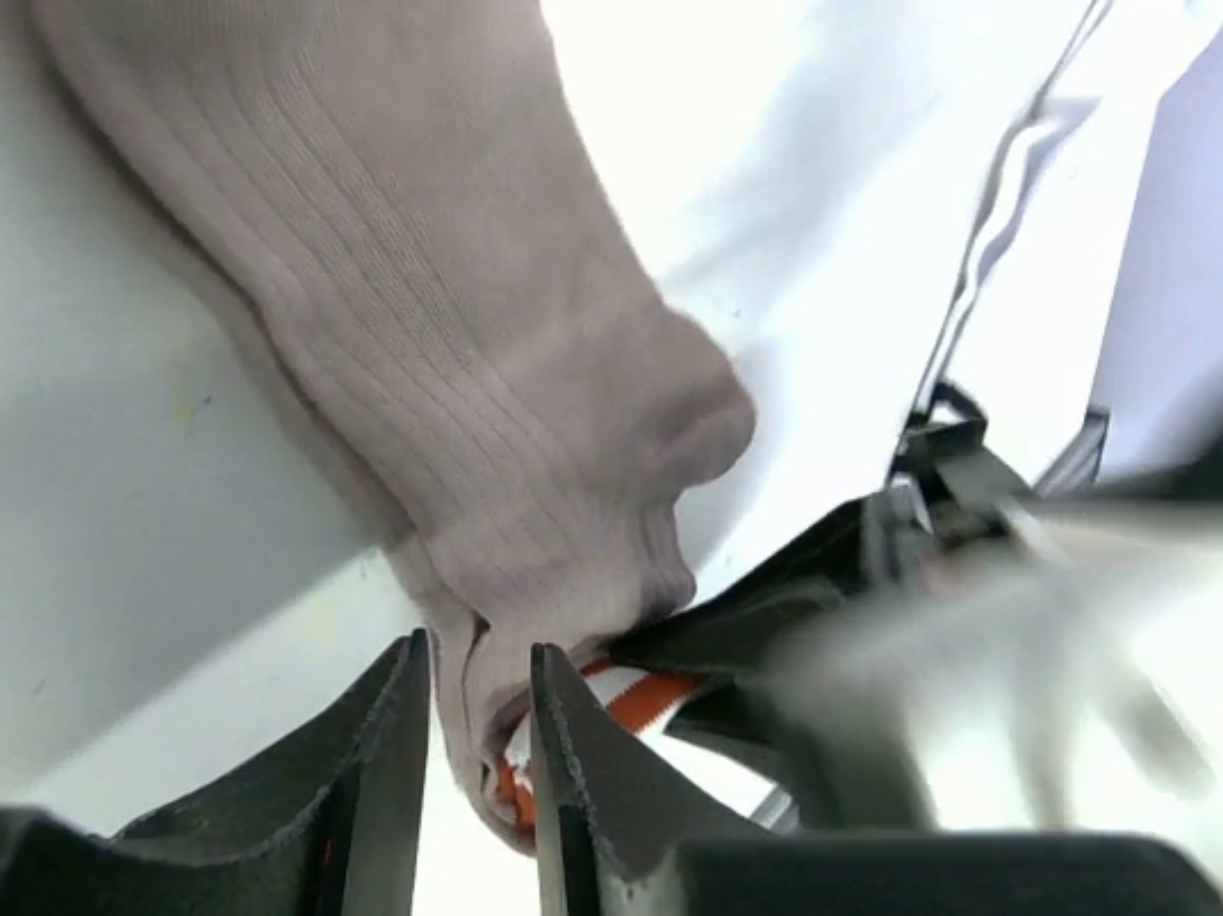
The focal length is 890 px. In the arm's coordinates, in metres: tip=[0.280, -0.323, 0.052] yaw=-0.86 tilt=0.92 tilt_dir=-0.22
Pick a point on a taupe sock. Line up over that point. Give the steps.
Taupe sock: at (372, 160)
Spot straight below the gripper: (337, 588)
Error right in the picture ≈ 0.008 m
Error up in the picture ≈ 0.078 m
Picture right, in the arm's axes = (cos(yaw), sin(yaw)) = (cos(-0.86), sin(-0.86)) = (0.652, -0.758)
Picture up, in the arm's axes = (-sin(yaw), cos(yaw)) = (0.758, 0.652)
Move = error right · picture right + error up · picture up = 0.008 · (0.652, -0.758) + 0.078 · (0.758, 0.652) = (0.064, 0.045) m
New position = tip + move = (0.280, -0.323) + (0.064, 0.045) = (0.344, -0.278) m
Distance to move = √(0.064² + 0.045²) = 0.078 m
Already lined up (within 0.02 m)? 0.078 ≥ 0.02, so no
